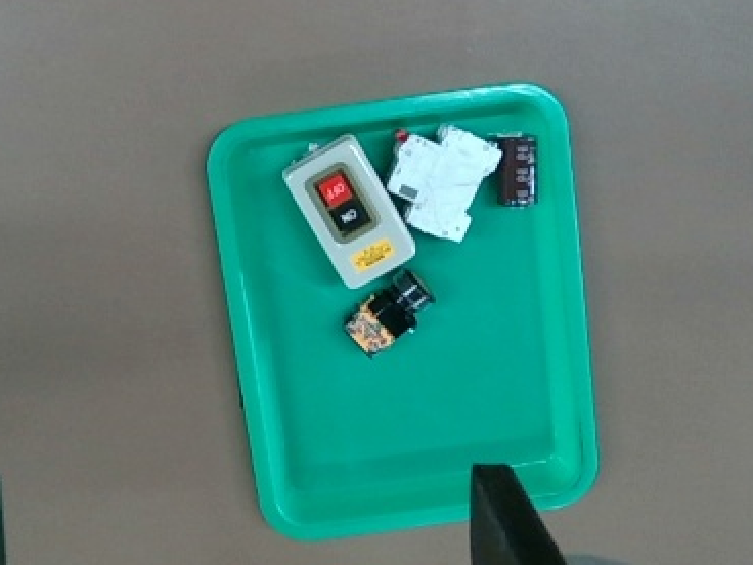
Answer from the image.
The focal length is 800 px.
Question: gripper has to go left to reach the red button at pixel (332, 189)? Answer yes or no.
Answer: no

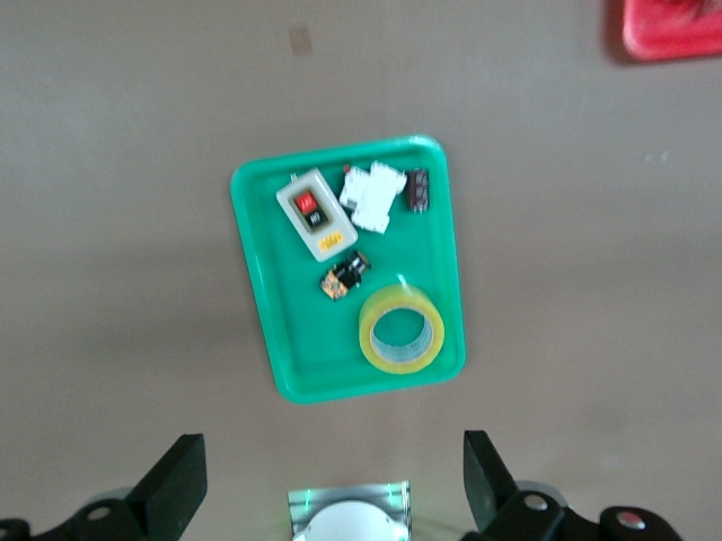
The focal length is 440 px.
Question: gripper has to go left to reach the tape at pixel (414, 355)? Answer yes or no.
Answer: no

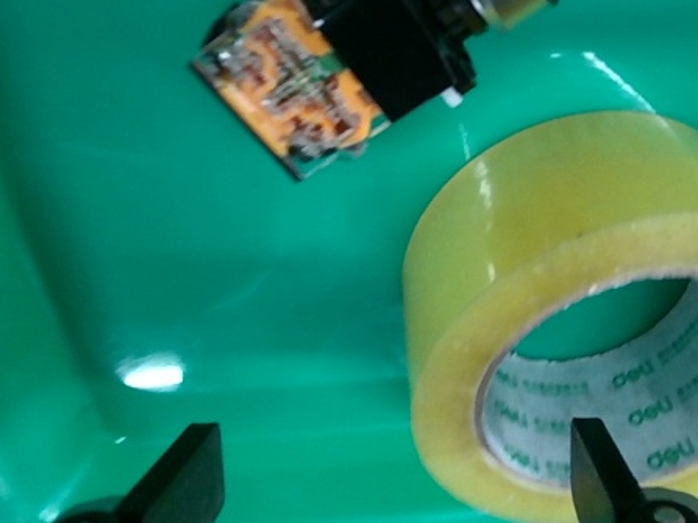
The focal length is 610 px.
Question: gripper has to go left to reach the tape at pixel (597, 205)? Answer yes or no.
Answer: no

